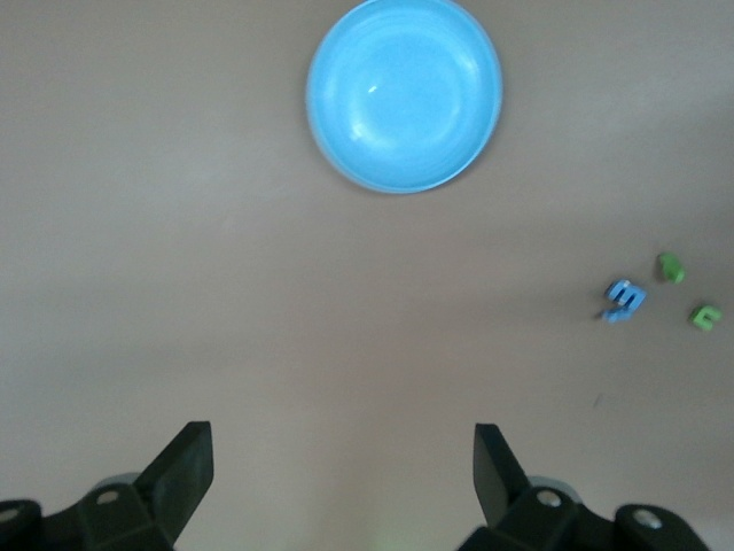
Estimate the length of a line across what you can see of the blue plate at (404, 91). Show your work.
Actual size ≈ 20.2 cm
Opposite edges: (306, 96), (500, 96)
Size in the image = 500 - 306 = 194 px
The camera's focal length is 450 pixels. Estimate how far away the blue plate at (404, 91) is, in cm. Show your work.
Distance from the camera = focal length · actual size / size in the image = 450 · 20.2 / 194 = 46.9 cm
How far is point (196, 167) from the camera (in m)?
0.518
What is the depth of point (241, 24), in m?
0.485
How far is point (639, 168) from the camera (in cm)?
48.7
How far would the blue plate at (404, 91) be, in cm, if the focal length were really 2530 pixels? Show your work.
Distance from the camera = focal length · actual size / size in the image = 2530 · 20.2 / 194 = 263.4 cm
